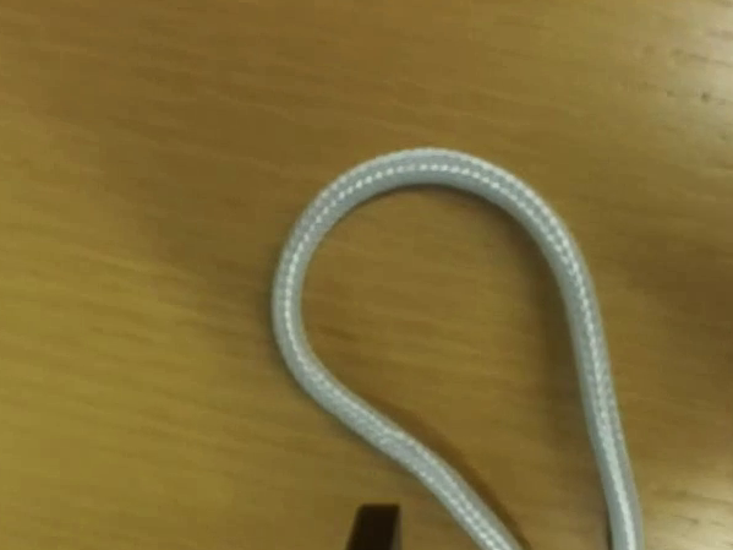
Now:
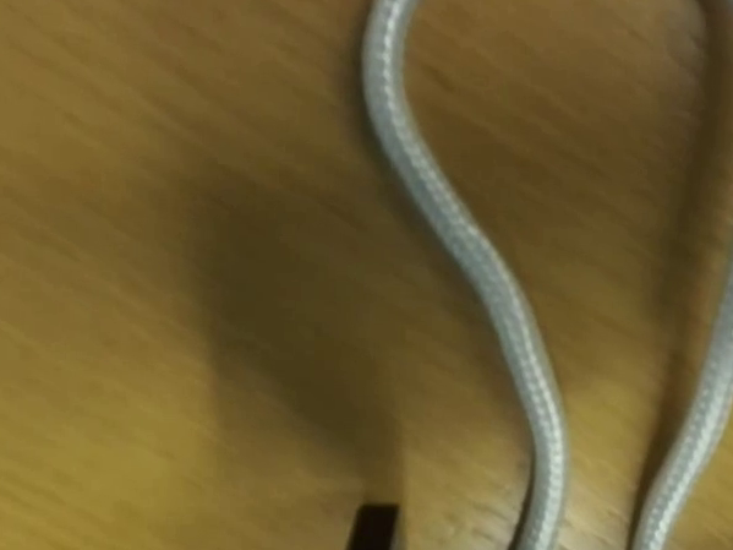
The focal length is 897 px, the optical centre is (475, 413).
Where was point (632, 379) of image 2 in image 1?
[563, 498]
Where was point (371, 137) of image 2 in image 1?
[303, 387]
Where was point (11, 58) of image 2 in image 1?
[54, 417]
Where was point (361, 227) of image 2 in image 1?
[319, 451]
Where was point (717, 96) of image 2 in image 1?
[537, 271]
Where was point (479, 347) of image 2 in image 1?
[437, 510]
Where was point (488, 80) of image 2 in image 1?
[369, 319]
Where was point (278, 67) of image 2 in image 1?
[224, 362]
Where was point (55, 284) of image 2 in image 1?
out of view
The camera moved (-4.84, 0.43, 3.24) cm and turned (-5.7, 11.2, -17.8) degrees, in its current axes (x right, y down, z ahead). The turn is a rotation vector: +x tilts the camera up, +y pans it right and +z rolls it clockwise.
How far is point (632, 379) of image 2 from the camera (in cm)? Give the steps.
In image 1: (563, 498)
Lens distortion: small
Without the rotation = (563, 498) rotated by (5.7, -11.2, 17.8) degrees = (373, 405)
Shift in x = 373 - 632 = -259 px
Pixels from centre = 373 - 475 = -102 px
Depth = (focal length · move right - pixels from centre · move ahead) / shift = (897 · (-4.84) - (-102) · 3.24) / (-259) = (-4341.48 - (-330.48)) / (-259) = -4011 / (-259) = 15.5 cm
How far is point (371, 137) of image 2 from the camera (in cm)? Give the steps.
In image 1: (303, 387)
Lens distortion: small
Without the rotation = (303, 387) rotated by (5.7, -11.2, 17.8) degrees = (144, 211)
Shift in x = 144 - 371 = -227 px
Pixels from centre = 144 - 475 = -331 px
Depth = (focal length · move right - pixels from centre · move ahead) / shift = (897 · (-4.84) - (-331) · 3.24) / (-227) = (-4341.48 - (-1072.44)) / (-227) = -3269.04 / (-227) = 14.4 cm
